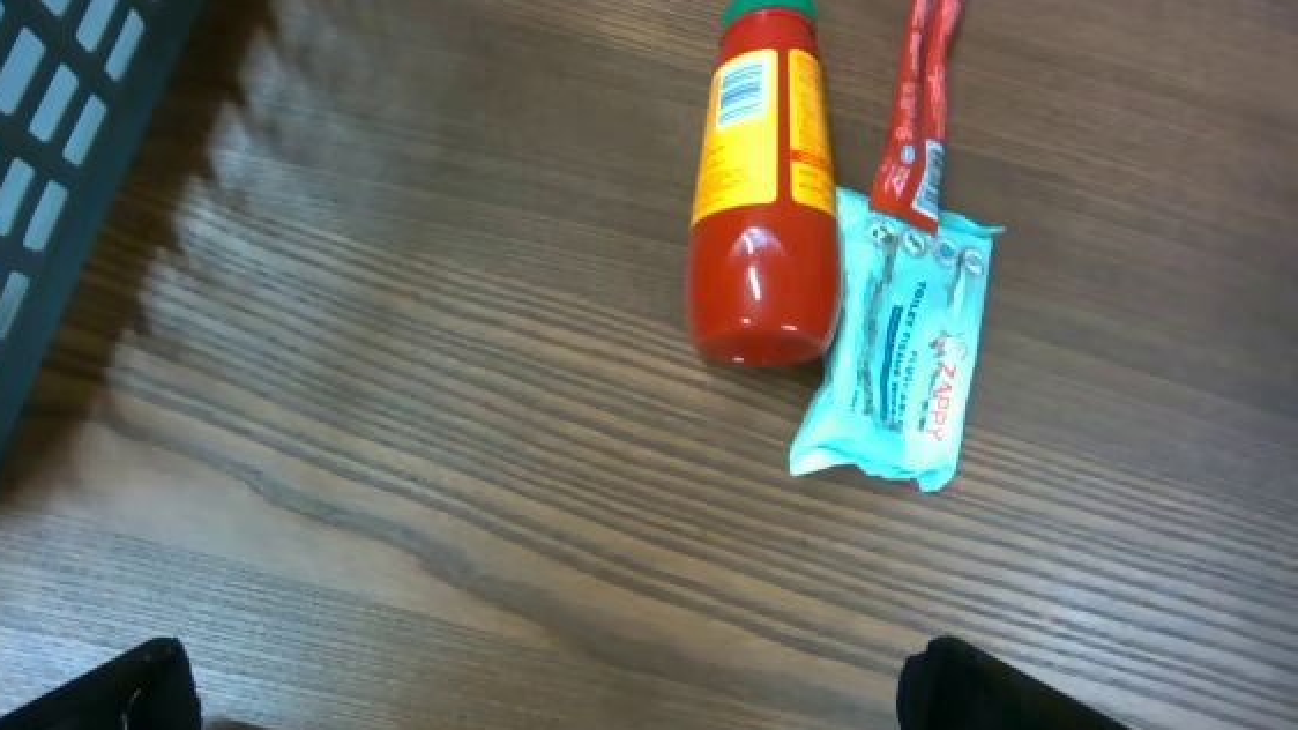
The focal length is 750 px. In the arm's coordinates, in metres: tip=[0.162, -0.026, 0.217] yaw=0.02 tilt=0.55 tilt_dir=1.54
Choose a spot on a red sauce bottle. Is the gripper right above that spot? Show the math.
Red sauce bottle: pixel (767, 243)
Where the gripper would land: (537, 542)
Error right in the picture ~ 0.084 m
Error up in the picture ~ 0.116 m
Picture right, in the arm's axes = (cos(yaw), sin(yaw)) = (cos(0.02), sin(0.02)) = (1.000, 0.020)
Picture up, in the arm's axes = (-sin(yaw), cos(yaw)) = (-0.020, 1.000)
Move = error right * picture right + error up * picture up = 0.084 * (1.000, 0.020) + 0.116 * (-0.020, 1.000) = (0.082, 0.118) m
Goal = tip + move = (0.162, -0.026) + (0.082, 0.118) = (0.244, 0.092) m
Distance to move = sqrt(0.082**2 + 0.118**2) = 0.144 m
Lined up (within 0.02 m)? 0.144 >= 0.02, so no
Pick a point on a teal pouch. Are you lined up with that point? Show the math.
Teal pouch: pixel (885, 416)
Where the gripper would land: (537, 542)
Error right in the picture ~ 0.142 m
Error up in the picture ~ 0.054 m
Picture right, in the arm's axes = (cos(yaw), sin(yaw)) = (cos(0.02), sin(0.02)) = (1.000, 0.020)
Picture up, in the arm's axes = (-sin(yaw), cos(yaw)) = (-0.020, 1.000)
Move = error right * picture right + error up * picture up = 0.142 * (1.000, 0.020) + 0.054 * (-0.020, 1.000) = (0.141, 0.057) m
Goal = tip + move = (0.162, -0.026) + (0.141, 0.057) = (0.303, 0.031) m
Distance to move = sqrt(0.141**2 + 0.057**2) = 0.152 m
Lined up (within 0.02 m)? 0.152 >= 0.02, so no
